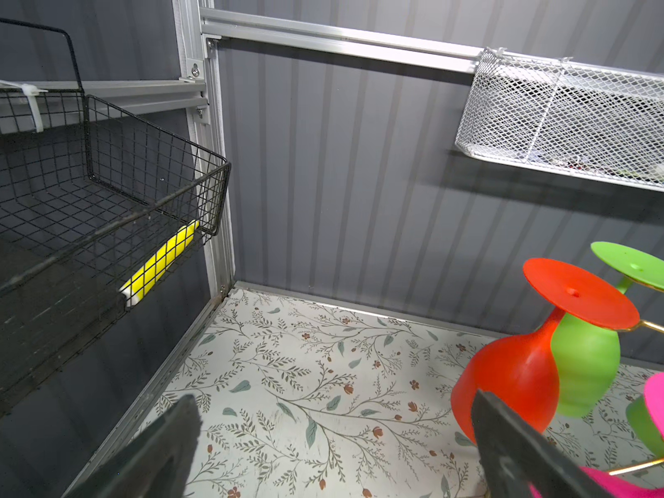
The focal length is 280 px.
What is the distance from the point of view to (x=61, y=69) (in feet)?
0.914

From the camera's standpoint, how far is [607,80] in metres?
0.380

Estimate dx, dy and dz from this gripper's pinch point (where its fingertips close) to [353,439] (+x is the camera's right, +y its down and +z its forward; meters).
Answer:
(0.031, 0.206, 0.307)

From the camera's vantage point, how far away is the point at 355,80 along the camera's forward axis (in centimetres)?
45.0

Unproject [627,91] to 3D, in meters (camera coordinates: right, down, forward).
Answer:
(0.331, -0.164, 0.307)

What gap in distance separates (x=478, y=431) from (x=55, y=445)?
48.2cm

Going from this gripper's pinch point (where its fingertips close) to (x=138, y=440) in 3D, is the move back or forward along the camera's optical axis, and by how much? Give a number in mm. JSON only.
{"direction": "back", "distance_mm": 22}

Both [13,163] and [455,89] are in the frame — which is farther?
[455,89]

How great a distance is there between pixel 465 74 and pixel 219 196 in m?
0.396

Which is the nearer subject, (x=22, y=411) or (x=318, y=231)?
(x=22, y=411)

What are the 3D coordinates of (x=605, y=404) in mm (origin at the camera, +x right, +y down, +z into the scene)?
(487, 259, 487)

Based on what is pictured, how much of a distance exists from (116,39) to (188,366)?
0.436 m

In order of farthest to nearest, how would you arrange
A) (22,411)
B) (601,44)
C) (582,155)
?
1. (601,44)
2. (582,155)
3. (22,411)

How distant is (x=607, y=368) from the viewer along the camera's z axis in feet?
0.948

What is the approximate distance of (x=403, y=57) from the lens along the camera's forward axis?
0.409m

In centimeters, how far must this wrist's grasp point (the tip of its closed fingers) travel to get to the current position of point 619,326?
21.4

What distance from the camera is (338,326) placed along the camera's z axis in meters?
0.575

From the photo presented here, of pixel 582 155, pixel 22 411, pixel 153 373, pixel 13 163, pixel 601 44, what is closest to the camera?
pixel 13 163

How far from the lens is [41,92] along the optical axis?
24.4 centimetres

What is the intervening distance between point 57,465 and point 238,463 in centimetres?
21.5

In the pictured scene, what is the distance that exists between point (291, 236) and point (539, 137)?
45.0 cm

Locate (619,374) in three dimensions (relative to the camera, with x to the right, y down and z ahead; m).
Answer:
(0.573, 0.233, 0.545)

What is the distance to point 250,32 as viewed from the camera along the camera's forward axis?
1.390 feet

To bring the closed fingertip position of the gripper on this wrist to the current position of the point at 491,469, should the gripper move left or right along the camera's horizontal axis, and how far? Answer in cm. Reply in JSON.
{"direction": "right", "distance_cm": 4.8}

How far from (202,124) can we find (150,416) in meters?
0.437

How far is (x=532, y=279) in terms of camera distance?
0.219 metres
